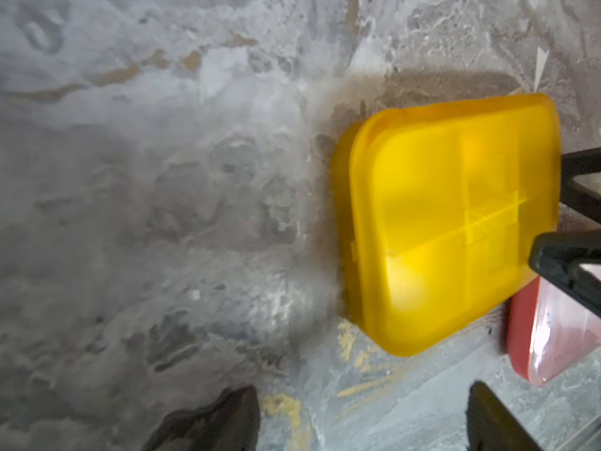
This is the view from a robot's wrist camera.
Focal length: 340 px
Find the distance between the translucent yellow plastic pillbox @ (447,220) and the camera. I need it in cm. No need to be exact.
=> 10 cm
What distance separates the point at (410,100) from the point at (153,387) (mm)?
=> 102 mm
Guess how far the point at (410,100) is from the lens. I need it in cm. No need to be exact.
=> 11 cm
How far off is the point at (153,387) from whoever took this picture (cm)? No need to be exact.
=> 9 cm
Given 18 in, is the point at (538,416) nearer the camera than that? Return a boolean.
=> True
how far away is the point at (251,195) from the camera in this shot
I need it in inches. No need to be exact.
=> 4 in
